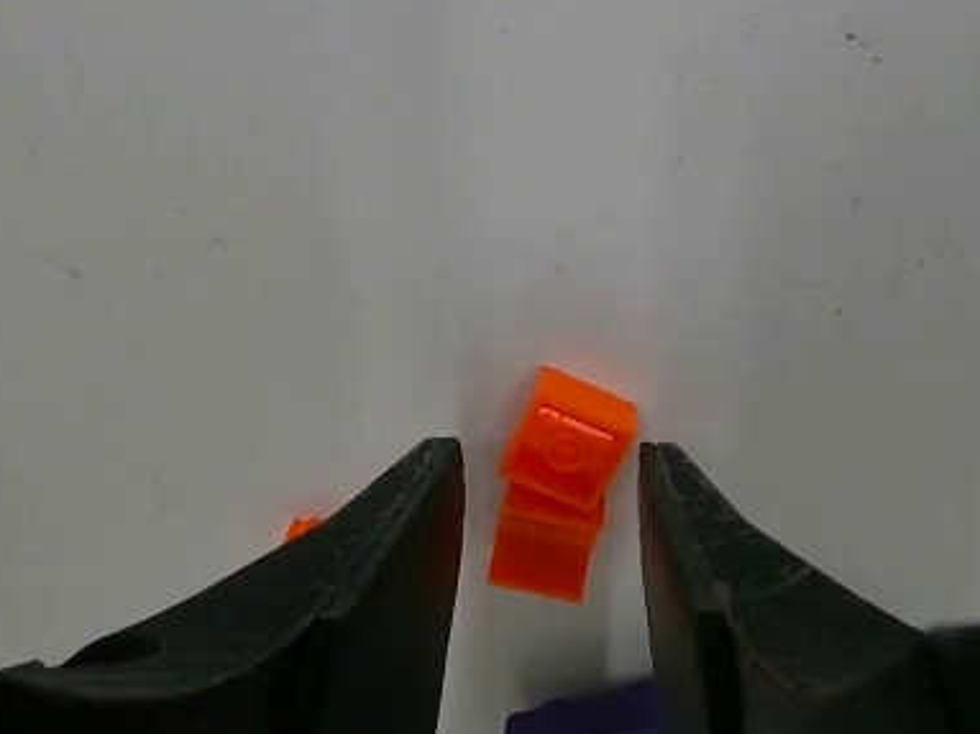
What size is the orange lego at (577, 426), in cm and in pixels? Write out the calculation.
Actual span: about 1.8 cm
Edge pixels: (548, 497), (594, 386)
Apparent span = sqrt((594 - 548)^2 + (497 - 386)^2) = 120 px
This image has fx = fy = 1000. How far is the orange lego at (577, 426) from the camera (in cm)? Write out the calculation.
Distance from the camera = focal length * actual span / apparent span = 1000 * 1.8 / 120 = 15.0 cm
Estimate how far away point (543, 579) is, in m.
0.160
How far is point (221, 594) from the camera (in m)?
0.089
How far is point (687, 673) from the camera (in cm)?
8.7
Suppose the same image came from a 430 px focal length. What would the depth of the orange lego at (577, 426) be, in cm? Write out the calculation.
Distance from the camera = focal length * actual span / apparent span = 430 * 1.8 / 120 = 6.5 cm
